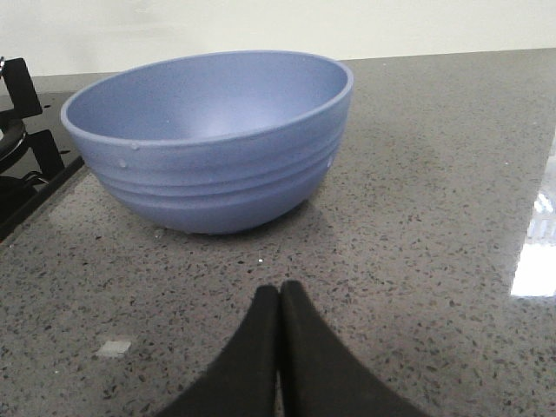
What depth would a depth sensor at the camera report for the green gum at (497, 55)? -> I don't see the green gum anywhere in the frame.
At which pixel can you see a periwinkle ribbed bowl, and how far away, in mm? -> (213, 140), 164 mm
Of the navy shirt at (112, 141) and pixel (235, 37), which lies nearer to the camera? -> I can't find the navy shirt in this picture.
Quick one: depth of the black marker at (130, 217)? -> I can't find the black marker in this picture.
